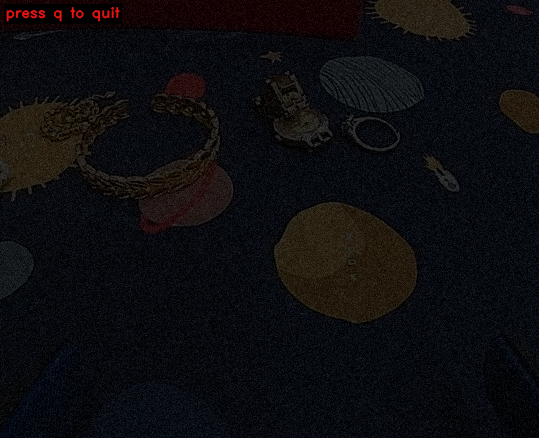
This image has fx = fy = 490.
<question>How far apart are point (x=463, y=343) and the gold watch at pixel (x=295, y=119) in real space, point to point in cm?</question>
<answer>About 11.0 centimeters</answer>
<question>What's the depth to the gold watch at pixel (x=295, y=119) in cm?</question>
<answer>About 19.9 centimeters</answer>
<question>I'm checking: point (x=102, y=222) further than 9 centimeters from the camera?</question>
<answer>Yep</answer>
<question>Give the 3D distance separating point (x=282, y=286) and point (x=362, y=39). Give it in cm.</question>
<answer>About 16.2 centimeters</answer>
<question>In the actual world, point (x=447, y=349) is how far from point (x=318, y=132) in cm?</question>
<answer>About 9.9 centimeters</answer>
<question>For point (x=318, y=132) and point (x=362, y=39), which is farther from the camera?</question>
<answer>Point (x=362, y=39)</answer>
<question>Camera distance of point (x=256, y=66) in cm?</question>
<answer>About 23.2 centimeters</answer>
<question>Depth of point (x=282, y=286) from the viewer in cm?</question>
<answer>About 15.3 centimeters</answer>
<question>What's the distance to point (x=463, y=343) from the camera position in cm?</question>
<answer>About 13.9 centimeters</answer>
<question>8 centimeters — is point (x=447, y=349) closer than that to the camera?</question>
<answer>Nope</answer>
